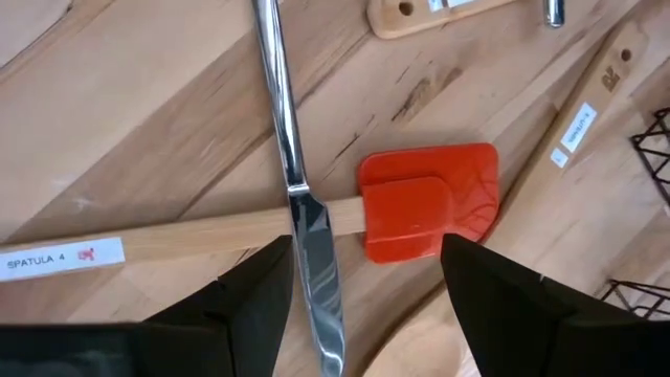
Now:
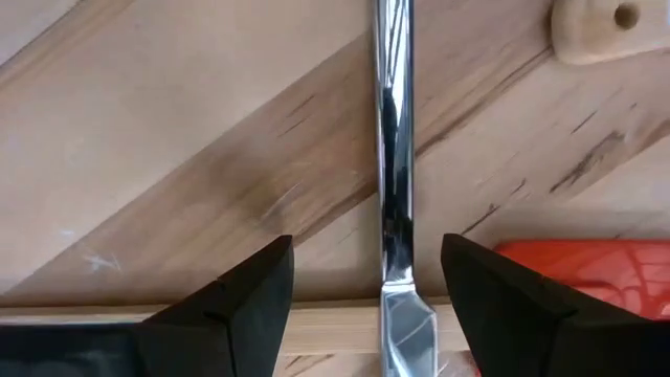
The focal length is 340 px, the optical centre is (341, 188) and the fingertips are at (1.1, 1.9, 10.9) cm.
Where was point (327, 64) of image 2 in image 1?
[229, 52]
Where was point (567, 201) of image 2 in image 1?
[404, 126]
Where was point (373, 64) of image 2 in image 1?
[260, 53]
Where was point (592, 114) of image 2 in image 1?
[406, 69]
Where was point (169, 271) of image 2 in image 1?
[138, 204]
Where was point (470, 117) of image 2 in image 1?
[328, 78]
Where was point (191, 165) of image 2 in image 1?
[146, 124]
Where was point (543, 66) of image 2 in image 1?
[370, 41]
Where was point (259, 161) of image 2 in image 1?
[194, 118]
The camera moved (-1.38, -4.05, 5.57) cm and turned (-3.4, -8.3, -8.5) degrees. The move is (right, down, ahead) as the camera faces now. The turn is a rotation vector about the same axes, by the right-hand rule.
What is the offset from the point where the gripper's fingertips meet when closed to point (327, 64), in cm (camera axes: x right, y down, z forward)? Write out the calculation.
Same point in image 1: (229, 52)
Lens distortion: small
With the camera's turn undone = (229, 52) rotated by (3.4, 8.3, 8.5) degrees = (301, 21)
Shift in y = 21 - 64 = -43 px
Pixels from centre = 21 - 188 = -167 px
Depth = (focal length · move down - pixels from centre · move ahead) / shift = (340 · (-4.05) - (-167) · 5.57) / (-43) = (-1377 - (-930.19)) / (-43) = -446.81 / (-43) = 10.4 cm
Right of the camera = (x - centre x) · depth / focal length = (327 - 341) · 10.4 / 340 = -0.4 cm
Down from the camera = (y - centre y) · depth / focal length = (64 - 188) · 10.4 / 340 = -3.8 cm
From the fingertips = (right, down, depth) - fingertips = (-0.4, -3.8, 10.4) - (1.1, 1.9, 10.9) = (-1.5, -5.7, -0.5) cm
Would closing now pinch that exact spot? no
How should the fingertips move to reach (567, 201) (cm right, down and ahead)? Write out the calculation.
Same point in image 1: (404, 126)
Lens distortion: small
With the camera's turn undone = (404, 126) rotated by (3.4, 8.3, 8.5) degrees = (468, 116)
Shift in x = 468 - 567 = -99 px
Pixels from centre = 468 - 341 = 127 px
Depth = (focal length · move right - pixels from centre · move ahead) / shift = (340 · (-1.38) - 127 · 5.57) / (-99) = (-469.2 - 707.39) / (-99) = -1176.59 / (-99) = 11.9 cm
Right of the camera = (x - centre x) · depth / focal length = (567 - 341) · 11.9 / 340 = 7.9 cm
Down from the camera = (y - centre y) · depth / focal length = (201 - 188) · 11.9 / 340 = 0.5 cm
From the fingertips = (right, down, depth) - fingertips = (7.9, 0.5, 11.9) - (1.1, 1.9, 10.9) = (6.8, -1.4, 1.0) cm
Would closing now pinch that exact spot? no
